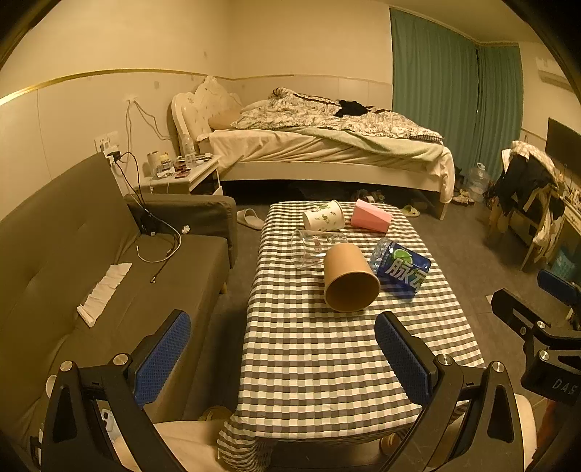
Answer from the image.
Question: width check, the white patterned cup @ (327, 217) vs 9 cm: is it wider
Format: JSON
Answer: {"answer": false}

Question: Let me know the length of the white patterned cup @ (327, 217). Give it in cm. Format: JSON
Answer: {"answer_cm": 9.2}

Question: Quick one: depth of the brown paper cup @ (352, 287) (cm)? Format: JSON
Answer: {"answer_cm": 36.6}

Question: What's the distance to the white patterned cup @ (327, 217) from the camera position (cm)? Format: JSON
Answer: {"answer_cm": 48.3}

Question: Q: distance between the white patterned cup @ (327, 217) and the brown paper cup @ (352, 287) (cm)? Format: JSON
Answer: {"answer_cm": 18.1}

